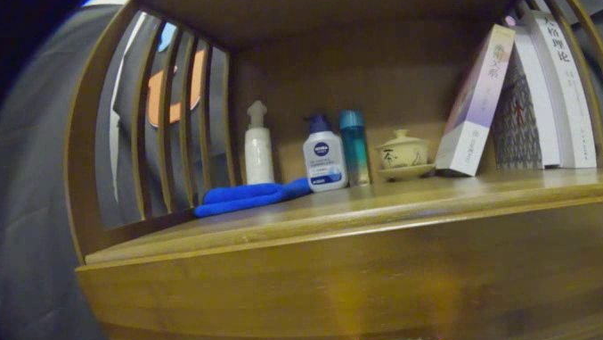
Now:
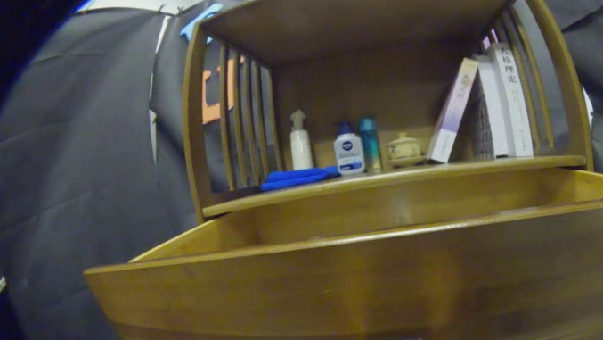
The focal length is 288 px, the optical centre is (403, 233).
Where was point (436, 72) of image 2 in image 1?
[450, 54]
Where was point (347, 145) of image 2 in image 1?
[322, 147]
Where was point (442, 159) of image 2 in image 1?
[466, 169]
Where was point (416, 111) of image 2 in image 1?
[421, 102]
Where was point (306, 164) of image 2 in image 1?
[265, 176]
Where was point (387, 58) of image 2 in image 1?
[382, 35]
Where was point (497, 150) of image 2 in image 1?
[546, 157]
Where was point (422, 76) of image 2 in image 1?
[431, 58]
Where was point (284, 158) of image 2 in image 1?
[238, 167]
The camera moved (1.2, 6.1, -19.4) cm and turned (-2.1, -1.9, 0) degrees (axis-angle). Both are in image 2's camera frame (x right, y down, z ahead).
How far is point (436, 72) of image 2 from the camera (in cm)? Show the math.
Same point in image 1: (450, 54)
Lens distortion: too large to triangulate
Estimated depth ≈ 60.7 cm
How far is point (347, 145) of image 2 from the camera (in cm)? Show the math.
Same point in image 1: (322, 147)
Lens distortion: too large to triangulate
Estimated depth ≈ 60.2 cm
